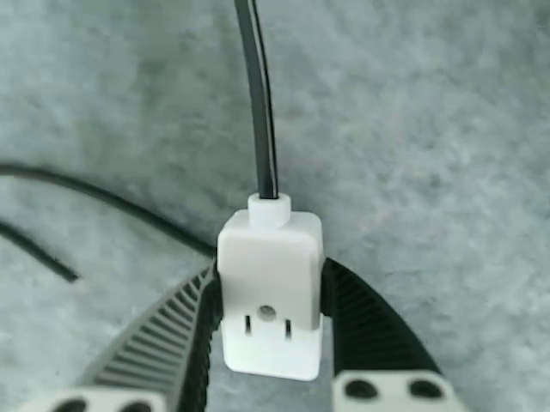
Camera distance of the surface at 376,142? About 5.1 inches
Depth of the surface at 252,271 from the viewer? About 4.4 inches
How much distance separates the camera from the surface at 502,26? About 4.5 inches
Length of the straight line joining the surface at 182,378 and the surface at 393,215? About 3.5 inches
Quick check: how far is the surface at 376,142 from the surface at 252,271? About 2.3 inches
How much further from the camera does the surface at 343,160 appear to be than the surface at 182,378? About 2.1 inches
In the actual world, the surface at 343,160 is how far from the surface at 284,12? About 2.0 inches
